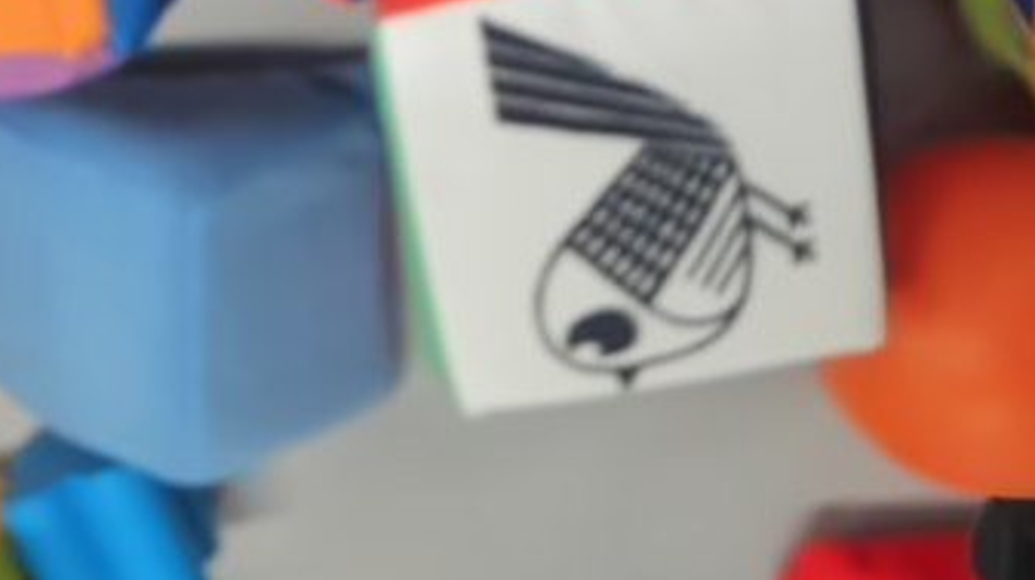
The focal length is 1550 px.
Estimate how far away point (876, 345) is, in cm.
28.6
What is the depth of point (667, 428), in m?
0.366
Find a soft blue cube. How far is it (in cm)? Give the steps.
Pixel: (179, 234)
Edges: (156, 65), (204, 483)
Span in pixels = sqrt((204 - 156)^2 + (483 - 65)^2) = 421 px
Physical span: about 8.9 cm
Depth = focal length * physical span / span in pixels = 1550 * 8.9 / 421 = 32.8 cm
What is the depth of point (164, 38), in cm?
34.0
